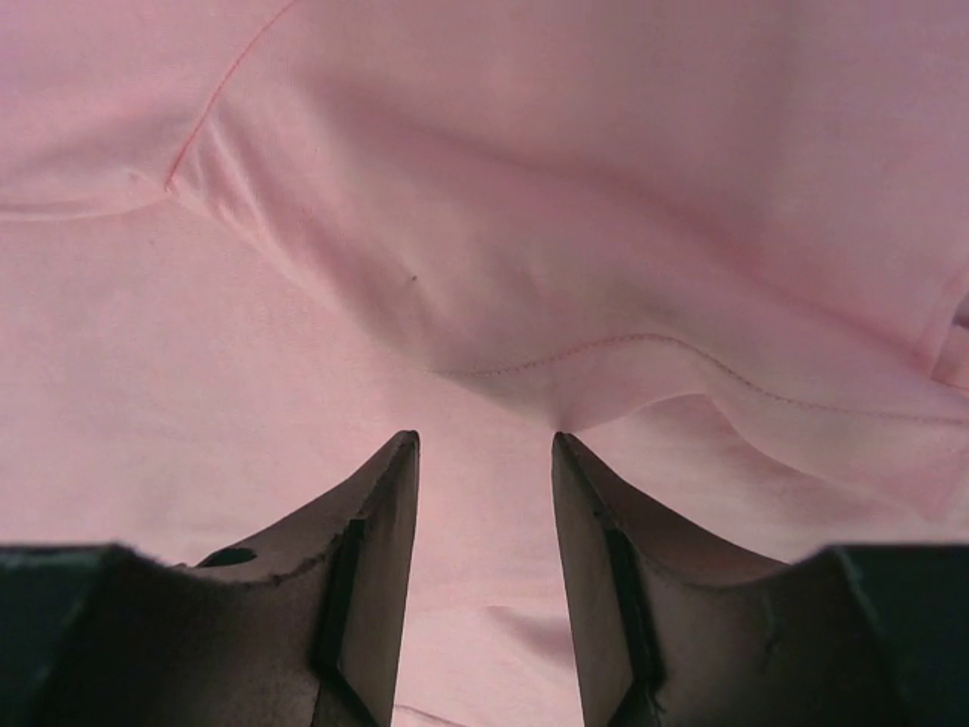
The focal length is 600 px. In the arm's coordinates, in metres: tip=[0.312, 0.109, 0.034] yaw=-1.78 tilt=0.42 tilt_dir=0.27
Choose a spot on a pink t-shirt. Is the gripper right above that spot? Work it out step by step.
Pink t-shirt: pixel (308, 227)
Where the gripper would land: (498, 405)
Error right in the image ≈ -0.047 m
Error up in the image ≈ 0.049 m
Image right, in the arm's axes = (cos(yaw), sin(yaw)) = (cos(-1.78), sin(-1.78)) = (-0.208, -0.978)
Image up, in the arm's axes = (-sin(yaw), cos(yaw)) = (0.978, -0.208)
Move = error right × image right + error up × image up = -0.047 × (-0.208, -0.978) + 0.049 × (0.978, -0.208) = (0.058, 0.036) m
Goal = tip + move = (0.312, 0.109) + (0.058, 0.036) = (0.370, 0.145) m
Length of the move = √(0.058² + 0.036²) = 0.068 m
Lined up (within 0.02 m)? 0.068 ≥ 0.02, so no
